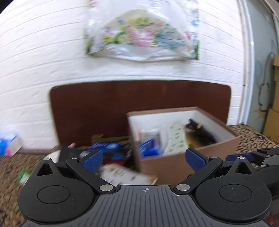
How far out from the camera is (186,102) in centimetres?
54.3

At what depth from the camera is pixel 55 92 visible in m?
0.401

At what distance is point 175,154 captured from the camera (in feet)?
0.847

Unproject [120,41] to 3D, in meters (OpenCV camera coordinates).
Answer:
(-0.085, -0.271, 0.395)

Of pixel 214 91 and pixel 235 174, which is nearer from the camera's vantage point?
pixel 235 174

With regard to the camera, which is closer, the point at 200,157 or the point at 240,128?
the point at 200,157

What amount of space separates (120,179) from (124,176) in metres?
0.011

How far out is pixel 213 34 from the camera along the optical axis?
507 millimetres

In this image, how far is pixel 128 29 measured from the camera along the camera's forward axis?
0.375 meters

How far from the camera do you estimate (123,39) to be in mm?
394

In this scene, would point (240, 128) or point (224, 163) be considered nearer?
point (224, 163)

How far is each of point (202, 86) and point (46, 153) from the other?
73.5cm

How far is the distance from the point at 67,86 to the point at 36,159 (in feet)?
1.024

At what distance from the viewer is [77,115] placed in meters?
0.450

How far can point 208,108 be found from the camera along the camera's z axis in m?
0.584

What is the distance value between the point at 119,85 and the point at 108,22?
0.231m

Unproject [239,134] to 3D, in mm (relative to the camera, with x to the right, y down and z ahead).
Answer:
(495, 79, 541)
